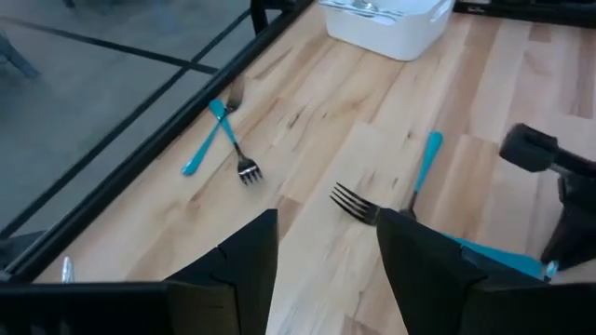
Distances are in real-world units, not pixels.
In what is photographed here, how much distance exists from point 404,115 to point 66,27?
360.7cm

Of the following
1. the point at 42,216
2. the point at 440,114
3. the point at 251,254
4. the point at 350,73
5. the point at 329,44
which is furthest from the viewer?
the point at 42,216

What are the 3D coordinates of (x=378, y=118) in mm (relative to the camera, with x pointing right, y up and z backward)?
(107, 72, -416)

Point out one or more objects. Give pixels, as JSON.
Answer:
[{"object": "teal-handled fork", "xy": [373, 205]}]

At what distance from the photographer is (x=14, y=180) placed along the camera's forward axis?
170.5 cm

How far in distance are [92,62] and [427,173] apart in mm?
2847

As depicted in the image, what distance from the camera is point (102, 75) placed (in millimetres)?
2240

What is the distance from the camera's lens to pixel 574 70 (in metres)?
0.420

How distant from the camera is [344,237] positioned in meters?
0.321

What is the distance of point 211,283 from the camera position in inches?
2.26

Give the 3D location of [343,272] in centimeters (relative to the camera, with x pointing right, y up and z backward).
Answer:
(4.2, -10.1, -29.9)

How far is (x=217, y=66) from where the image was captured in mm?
2077

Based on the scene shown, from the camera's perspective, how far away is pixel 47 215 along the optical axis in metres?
1.522

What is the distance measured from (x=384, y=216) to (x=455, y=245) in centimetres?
2.8

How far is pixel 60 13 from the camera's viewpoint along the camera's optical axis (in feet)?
9.911

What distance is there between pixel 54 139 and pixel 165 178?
2.020 meters

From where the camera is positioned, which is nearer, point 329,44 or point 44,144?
point 329,44

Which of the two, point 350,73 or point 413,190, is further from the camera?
point 350,73
